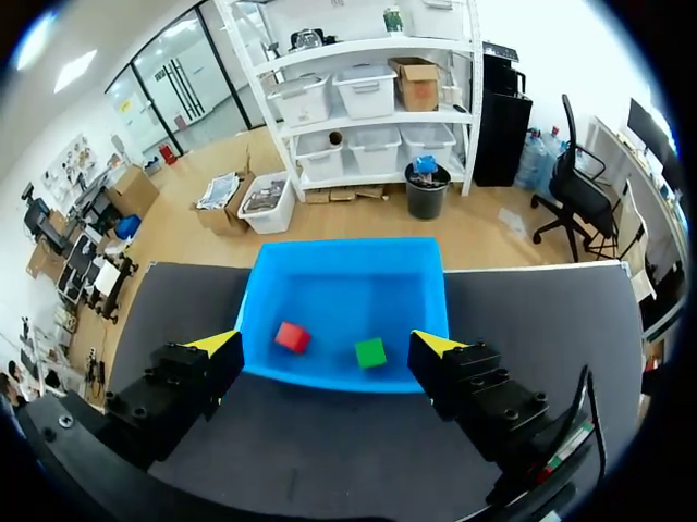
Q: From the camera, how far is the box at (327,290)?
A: Roughly 0.32 metres.
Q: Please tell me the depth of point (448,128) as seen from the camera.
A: Roughly 1.13 metres.
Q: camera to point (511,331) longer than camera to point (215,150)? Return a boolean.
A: False
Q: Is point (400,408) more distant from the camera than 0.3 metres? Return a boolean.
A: False
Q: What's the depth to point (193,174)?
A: Roughly 2.47 metres.
